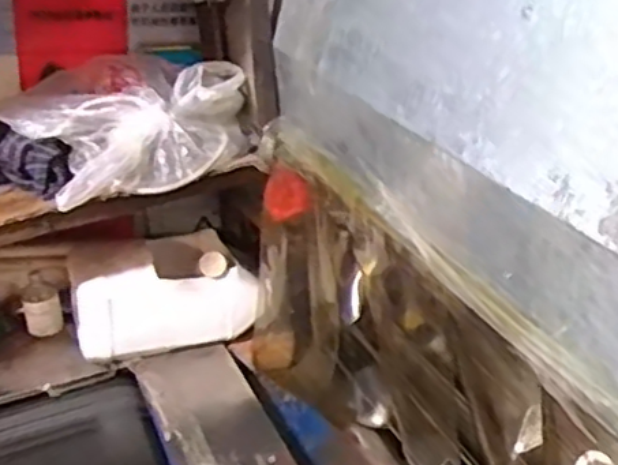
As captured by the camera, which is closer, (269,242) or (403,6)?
(403,6)

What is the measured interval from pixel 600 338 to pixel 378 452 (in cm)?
54.8

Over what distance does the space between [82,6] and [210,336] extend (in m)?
0.486

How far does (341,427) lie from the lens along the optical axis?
1.096 m

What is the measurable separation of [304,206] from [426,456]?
34.8 cm

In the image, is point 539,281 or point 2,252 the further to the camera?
point 2,252

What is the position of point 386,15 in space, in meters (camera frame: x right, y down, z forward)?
(0.076, -0.213, 0.785)

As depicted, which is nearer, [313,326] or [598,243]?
[598,243]

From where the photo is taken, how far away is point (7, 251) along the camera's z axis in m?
1.156

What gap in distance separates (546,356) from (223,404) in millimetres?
667

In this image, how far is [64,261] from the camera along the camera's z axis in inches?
47.76

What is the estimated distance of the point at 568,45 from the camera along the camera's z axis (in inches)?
23.10

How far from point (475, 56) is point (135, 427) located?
0.653m

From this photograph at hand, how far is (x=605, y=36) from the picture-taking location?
554 mm

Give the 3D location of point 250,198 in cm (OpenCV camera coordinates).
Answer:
(-9.8, -5.8, 136.0)

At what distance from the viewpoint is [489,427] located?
0.793 meters

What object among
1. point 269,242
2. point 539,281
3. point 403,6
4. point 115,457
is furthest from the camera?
point 269,242

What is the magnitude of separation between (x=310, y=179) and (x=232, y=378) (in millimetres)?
363

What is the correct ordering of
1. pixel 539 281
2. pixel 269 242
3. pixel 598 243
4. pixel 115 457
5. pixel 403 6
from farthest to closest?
1. pixel 269 242
2. pixel 115 457
3. pixel 403 6
4. pixel 539 281
5. pixel 598 243

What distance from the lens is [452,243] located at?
73.5 centimetres

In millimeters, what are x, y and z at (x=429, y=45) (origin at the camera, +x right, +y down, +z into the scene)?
(109, -170, 725)

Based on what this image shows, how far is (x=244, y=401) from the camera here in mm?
1221

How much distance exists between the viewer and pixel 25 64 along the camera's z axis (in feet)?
3.743
